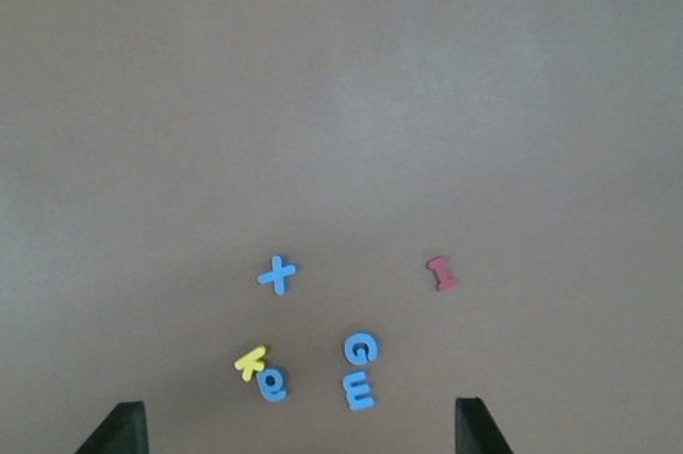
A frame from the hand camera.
Input: Tell me the gap between the fingertips and the blue letter at (x=359, y=349).
a) 13.9cm b) 56.6cm c) 35.5cm d) 22.2cm
Output: c
